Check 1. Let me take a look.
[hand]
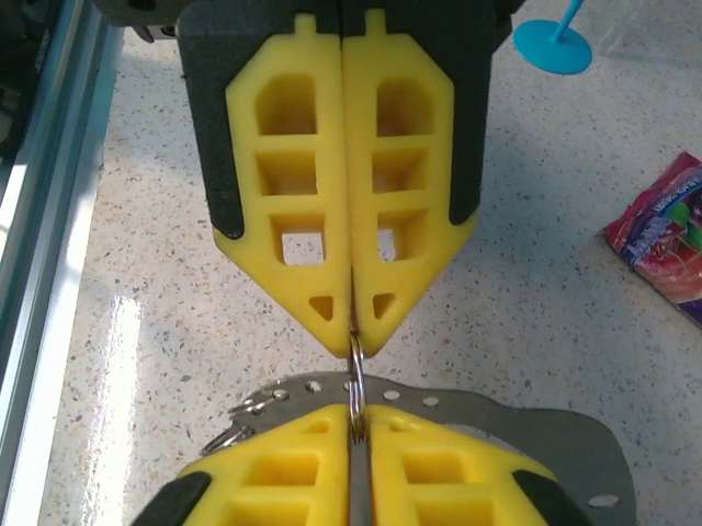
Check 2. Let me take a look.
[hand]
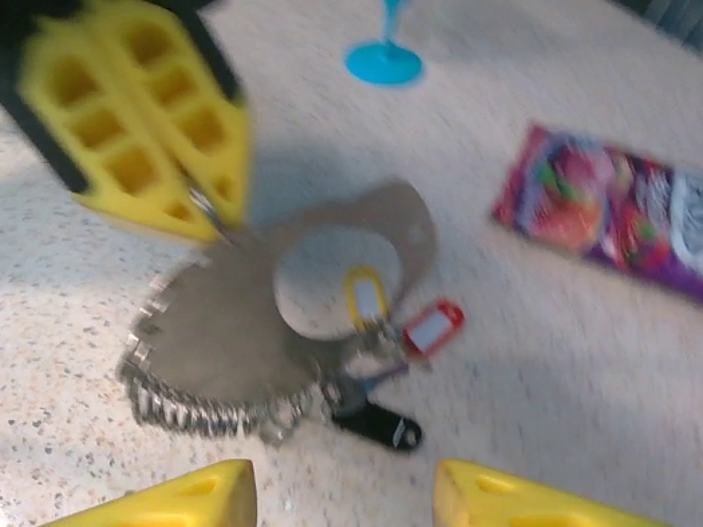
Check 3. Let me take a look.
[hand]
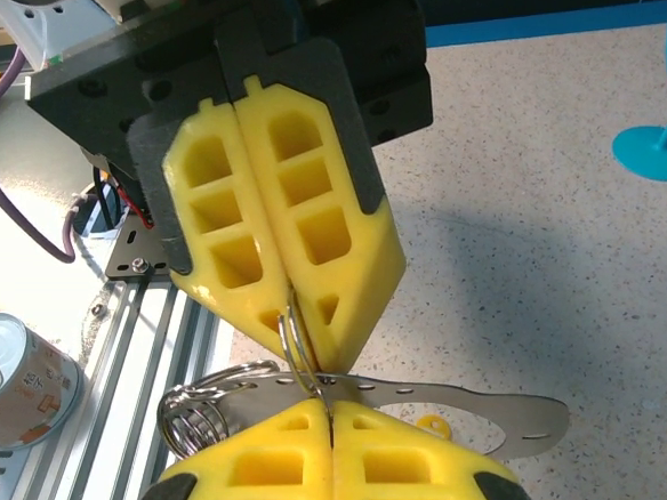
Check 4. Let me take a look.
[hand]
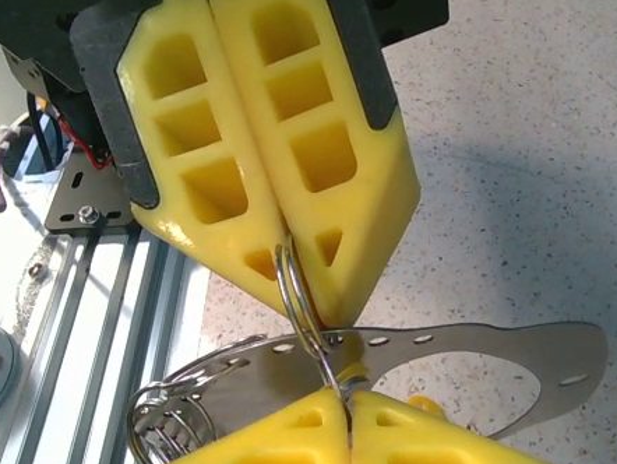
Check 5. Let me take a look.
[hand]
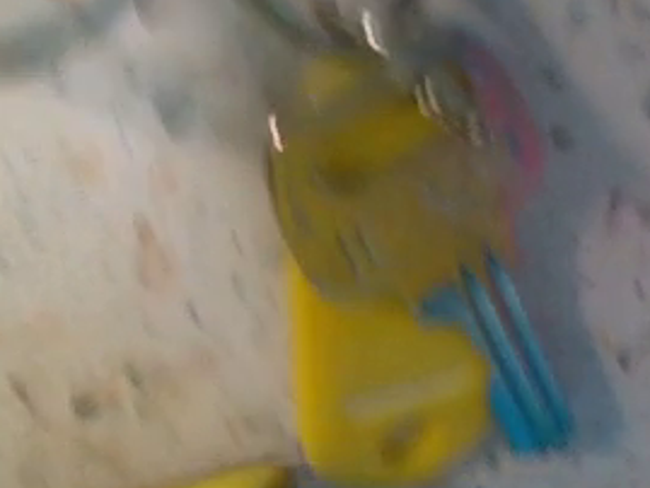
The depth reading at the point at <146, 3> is 2.9 in.
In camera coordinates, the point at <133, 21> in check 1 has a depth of 3.6 in.
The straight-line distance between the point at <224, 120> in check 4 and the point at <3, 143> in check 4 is 17.0 in.
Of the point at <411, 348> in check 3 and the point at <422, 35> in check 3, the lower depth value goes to the point at <422, 35> in check 3.
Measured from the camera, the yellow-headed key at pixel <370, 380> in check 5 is 3.6 in away.
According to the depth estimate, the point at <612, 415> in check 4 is 10.9 in from the camera.
